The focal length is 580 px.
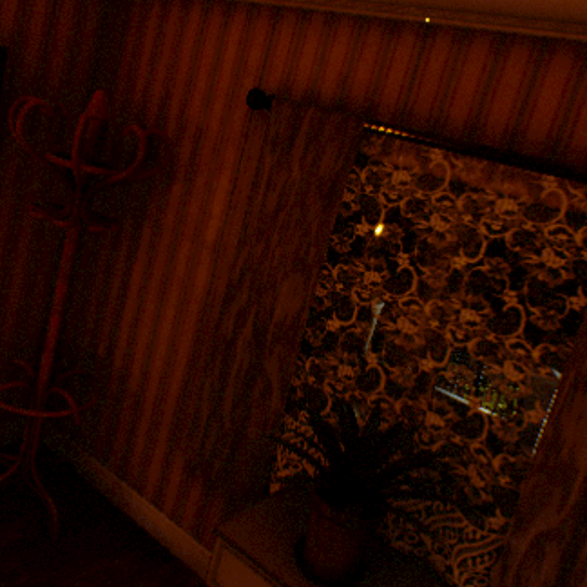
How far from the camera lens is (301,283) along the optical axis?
264 centimetres

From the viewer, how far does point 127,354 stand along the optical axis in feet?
11.5

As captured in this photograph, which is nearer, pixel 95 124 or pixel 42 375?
pixel 95 124

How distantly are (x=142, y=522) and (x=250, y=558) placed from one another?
1519 mm

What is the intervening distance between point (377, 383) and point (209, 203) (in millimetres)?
15832

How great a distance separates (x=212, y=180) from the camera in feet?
10.0

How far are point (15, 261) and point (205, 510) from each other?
1.81 metres

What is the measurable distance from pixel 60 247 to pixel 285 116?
72.6 inches

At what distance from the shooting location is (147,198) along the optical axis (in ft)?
11.0

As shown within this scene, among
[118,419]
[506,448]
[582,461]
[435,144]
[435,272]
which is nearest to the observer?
[582,461]

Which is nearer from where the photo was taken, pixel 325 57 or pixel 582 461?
pixel 582 461

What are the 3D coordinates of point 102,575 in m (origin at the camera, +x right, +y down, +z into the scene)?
(-0.98, 1.43, 3.09)

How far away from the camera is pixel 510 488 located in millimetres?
14071

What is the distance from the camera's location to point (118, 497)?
361 cm

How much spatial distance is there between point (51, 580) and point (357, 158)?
254cm

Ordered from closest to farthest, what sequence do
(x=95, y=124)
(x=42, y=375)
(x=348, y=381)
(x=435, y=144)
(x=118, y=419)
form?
(x=435, y=144)
(x=95, y=124)
(x=42, y=375)
(x=118, y=419)
(x=348, y=381)

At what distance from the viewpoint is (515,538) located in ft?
7.21

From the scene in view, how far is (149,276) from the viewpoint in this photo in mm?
3367

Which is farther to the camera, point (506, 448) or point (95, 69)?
point (506, 448)

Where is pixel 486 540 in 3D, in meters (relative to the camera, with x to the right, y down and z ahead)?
(0.99, 1.25, 3.07)

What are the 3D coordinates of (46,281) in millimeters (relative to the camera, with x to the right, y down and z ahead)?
(-1563, -90, 3677)

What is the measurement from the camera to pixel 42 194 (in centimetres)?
343

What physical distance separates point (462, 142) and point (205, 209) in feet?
4.74
